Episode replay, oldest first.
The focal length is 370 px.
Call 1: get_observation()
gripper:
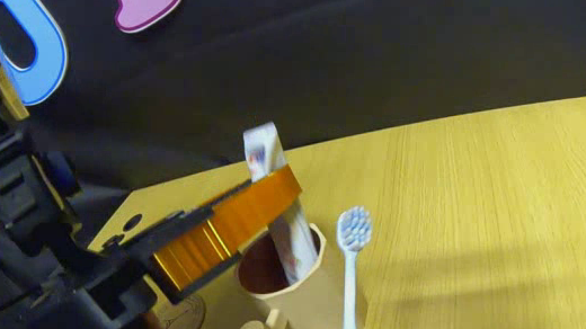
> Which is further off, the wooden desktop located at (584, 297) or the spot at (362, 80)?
The spot at (362, 80)
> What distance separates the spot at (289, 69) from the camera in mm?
479mm
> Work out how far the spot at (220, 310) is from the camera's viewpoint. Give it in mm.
373mm
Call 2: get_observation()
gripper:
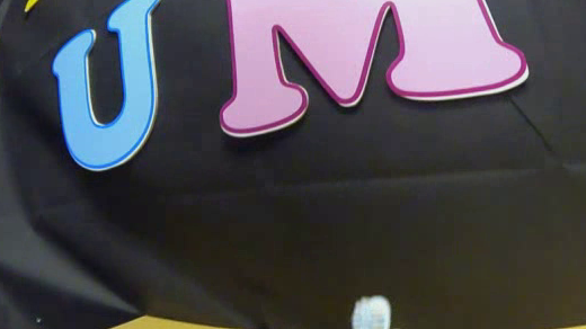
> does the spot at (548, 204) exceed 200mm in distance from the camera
Yes
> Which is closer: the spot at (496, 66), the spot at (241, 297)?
The spot at (496, 66)
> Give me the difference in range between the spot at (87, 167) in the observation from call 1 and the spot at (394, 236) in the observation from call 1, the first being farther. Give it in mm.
410mm
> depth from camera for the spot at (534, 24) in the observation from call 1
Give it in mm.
334mm
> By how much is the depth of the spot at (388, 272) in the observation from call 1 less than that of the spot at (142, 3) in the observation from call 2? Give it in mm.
195mm
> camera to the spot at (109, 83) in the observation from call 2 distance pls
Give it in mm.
536mm
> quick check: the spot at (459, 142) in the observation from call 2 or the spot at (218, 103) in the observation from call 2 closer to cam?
The spot at (459, 142) in the observation from call 2
